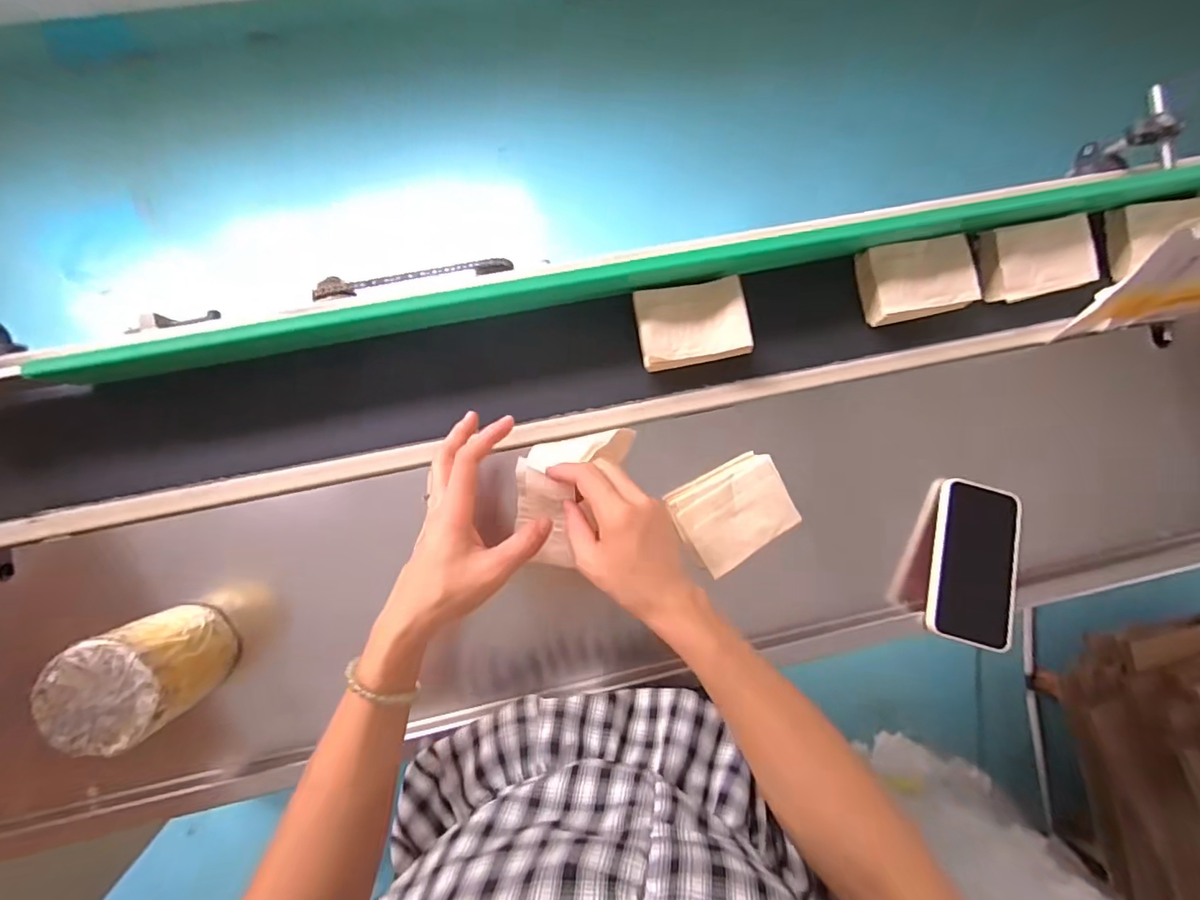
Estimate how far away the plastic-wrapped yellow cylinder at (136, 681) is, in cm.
41.3
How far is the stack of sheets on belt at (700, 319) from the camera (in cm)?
48.8
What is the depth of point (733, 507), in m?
0.48
